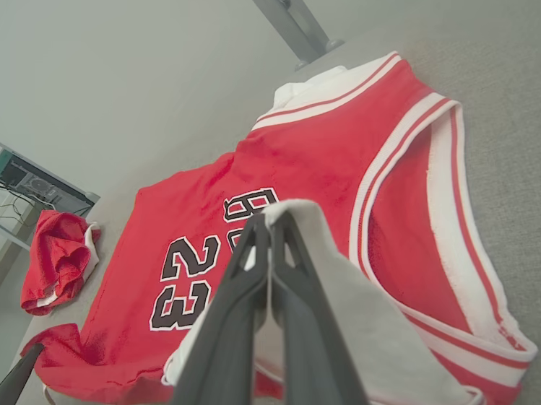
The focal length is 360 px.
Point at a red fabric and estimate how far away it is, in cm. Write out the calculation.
Pixel: (58, 255)
Endpoints: (47, 313), (68, 213)
Apparent span = √((68 − 47)² + (313 − 213)²) = 102 px
Actual span ≈ 13.3 cm
Depth = focal length × actual span / apparent span = 360 × 13.3 / 102 = 46.9 cm
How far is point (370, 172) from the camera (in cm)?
24.0
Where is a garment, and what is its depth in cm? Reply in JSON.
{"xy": [354, 146], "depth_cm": 25.8}
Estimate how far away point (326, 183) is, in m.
0.26
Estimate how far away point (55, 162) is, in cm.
102.0
